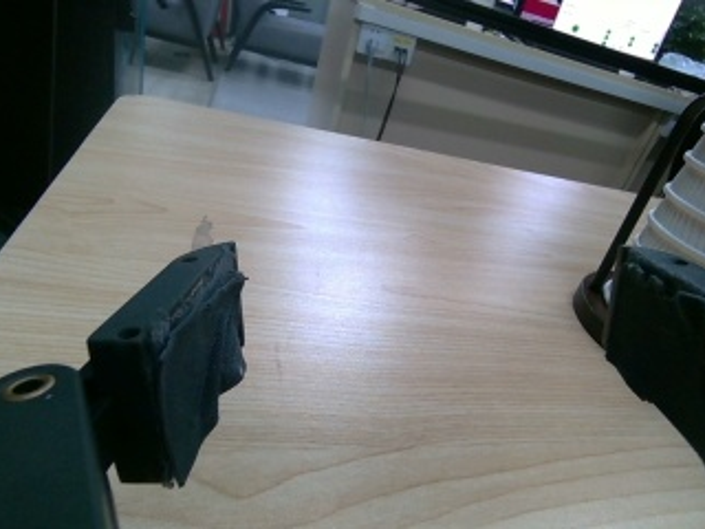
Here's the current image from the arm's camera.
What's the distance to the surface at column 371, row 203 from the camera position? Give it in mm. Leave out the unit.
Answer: 327
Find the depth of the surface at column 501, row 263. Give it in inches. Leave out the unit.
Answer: 11.8
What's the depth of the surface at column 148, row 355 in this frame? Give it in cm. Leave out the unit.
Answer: 6.7
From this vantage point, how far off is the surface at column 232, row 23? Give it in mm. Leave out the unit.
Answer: 3317
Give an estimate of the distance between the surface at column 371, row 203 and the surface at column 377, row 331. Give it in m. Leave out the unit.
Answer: 0.138
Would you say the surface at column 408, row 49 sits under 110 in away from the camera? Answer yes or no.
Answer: yes
